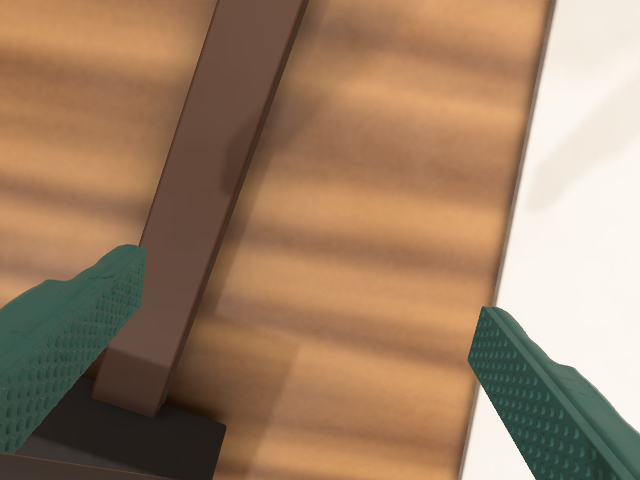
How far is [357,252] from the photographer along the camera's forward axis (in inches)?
11.23

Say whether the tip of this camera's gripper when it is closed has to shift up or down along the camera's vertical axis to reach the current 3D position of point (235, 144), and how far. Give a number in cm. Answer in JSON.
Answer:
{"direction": "up", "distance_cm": 6.9}

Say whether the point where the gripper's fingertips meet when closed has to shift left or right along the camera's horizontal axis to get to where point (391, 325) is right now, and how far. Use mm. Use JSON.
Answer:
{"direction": "right", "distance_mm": 43}

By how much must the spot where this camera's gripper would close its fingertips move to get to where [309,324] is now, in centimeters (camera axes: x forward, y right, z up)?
(8.8, -0.3, -2.1)

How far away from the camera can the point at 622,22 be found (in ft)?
0.82

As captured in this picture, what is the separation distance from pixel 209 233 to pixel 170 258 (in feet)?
0.07

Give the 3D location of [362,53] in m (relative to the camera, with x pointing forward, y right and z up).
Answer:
(0.261, 0.021, 0.091)

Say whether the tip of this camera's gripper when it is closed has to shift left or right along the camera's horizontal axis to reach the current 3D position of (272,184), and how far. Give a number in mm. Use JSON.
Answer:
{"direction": "left", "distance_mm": 21}

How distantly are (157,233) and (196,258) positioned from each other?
2.2 cm

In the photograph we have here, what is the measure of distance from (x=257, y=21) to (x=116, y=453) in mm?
203

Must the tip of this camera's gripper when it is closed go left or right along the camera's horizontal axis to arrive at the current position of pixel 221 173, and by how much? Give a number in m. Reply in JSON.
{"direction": "left", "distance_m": 0.042}

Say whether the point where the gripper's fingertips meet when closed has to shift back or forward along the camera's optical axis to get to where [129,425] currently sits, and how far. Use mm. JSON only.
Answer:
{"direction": "forward", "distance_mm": 58}

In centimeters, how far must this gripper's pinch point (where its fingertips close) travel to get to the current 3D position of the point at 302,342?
9.6

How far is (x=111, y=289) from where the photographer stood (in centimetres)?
16.7

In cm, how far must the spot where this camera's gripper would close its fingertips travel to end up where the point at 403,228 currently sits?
9.5

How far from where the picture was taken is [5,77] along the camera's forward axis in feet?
0.86

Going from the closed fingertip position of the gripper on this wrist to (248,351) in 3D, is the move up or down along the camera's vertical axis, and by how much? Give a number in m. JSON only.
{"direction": "down", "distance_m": 0.037}

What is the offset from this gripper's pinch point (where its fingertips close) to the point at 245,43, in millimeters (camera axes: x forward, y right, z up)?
(26, -29, 111)

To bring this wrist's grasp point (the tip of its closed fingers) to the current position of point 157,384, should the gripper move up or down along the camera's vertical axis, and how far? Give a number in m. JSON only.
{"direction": "down", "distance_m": 0.048}

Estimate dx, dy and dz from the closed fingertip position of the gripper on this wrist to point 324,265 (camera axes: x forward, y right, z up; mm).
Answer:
(80, 6, 12)
